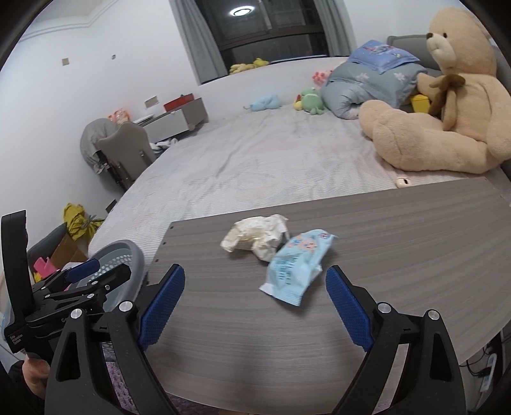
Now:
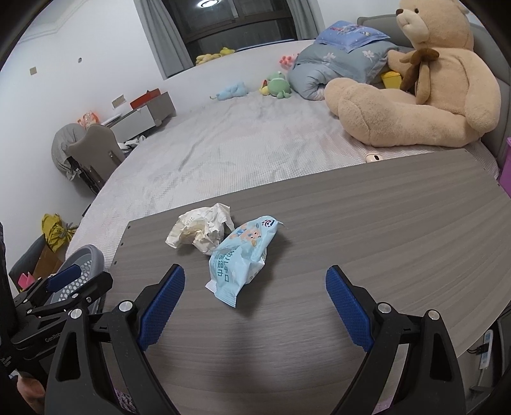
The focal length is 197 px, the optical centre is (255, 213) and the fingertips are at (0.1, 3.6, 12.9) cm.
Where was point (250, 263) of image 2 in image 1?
[312, 269]
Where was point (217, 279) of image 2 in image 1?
[277, 282]
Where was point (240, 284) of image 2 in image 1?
[304, 286]
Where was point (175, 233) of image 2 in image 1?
[230, 238]
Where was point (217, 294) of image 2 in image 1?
[276, 295]
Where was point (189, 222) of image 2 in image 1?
[247, 229]
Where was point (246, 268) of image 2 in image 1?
[309, 273]
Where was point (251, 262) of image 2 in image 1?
[312, 268]
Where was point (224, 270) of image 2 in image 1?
[286, 274]
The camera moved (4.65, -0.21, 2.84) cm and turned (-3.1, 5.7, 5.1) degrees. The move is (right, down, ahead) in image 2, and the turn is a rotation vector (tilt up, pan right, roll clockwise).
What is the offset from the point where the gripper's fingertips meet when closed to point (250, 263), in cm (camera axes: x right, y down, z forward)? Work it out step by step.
Same point in image 1: (312, 269)
Lens distortion: too large to triangulate
Estimated depth ≈ 16.6 cm
Right of the camera = (x - centre x) × depth / focal length = (250 - 255) × 16.6 / 197 = -0.4 cm
Down from the camera = (y - centre y) × depth / focal length = (263 - 213) × 16.6 / 197 = 4.2 cm
From the fingertips = (right, down, depth) - fingertips = (-0.4, 4.2, 16.6) - (0.1, 3.6, 12.9) = (-0.5, 0.6, 3.7) cm
If I closed now, would that point be between the fingertips? no
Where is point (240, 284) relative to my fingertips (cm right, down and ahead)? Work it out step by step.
Same point in image 1: (304, 286)
Lens distortion: too large to triangulate
Estimated depth ≈ 15.3 cm
Right of the camera ≈ -1.3 cm
Down from the camera ≈ 5.8 cm
From the fingertips = (right, down, depth) - fingertips = (-1.3, 5.8, 15.3) - (0.1, 3.6, 12.9) = (-1.4, 2.2, 2.4) cm
If I closed now, would that point be between the fingertips? no
